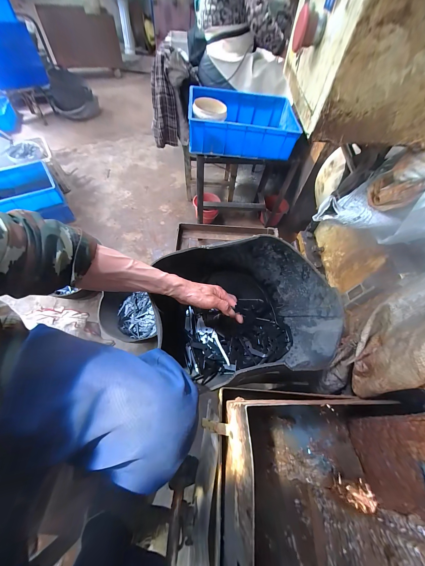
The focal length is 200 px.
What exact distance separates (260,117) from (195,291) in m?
1.187

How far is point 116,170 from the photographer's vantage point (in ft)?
7.469

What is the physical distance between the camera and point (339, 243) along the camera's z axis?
0.535 metres

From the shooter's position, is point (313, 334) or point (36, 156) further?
point (36, 156)

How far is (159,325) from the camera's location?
42.9 cm

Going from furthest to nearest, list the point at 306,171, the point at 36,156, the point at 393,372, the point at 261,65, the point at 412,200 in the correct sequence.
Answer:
the point at 36,156 > the point at 306,171 > the point at 261,65 > the point at 412,200 > the point at 393,372

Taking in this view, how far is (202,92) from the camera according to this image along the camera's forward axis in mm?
1013

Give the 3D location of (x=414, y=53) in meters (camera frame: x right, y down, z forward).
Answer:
(0.206, -0.235, 0.206)

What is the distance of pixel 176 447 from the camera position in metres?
0.224

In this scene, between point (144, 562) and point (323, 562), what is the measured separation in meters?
0.295

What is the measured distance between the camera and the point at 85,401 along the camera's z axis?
23.3 cm

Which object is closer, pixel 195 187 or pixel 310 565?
pixel 310 565

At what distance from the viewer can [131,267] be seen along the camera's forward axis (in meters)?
0.364

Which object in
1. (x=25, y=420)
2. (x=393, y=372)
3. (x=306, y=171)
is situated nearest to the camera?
(x=25, y=420)

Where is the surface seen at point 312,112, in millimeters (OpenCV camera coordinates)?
(136, -231, 273)

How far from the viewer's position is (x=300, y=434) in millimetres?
408

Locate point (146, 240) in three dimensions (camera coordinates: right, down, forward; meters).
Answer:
(-0.535, -0.347, 1.635)

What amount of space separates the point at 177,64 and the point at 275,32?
50.7 centimetres

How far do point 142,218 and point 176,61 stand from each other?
997mm

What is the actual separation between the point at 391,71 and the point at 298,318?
468mm

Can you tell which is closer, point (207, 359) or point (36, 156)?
point (207, 359)

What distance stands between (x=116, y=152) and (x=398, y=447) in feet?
9.469

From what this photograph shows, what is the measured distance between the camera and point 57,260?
281 millimetres
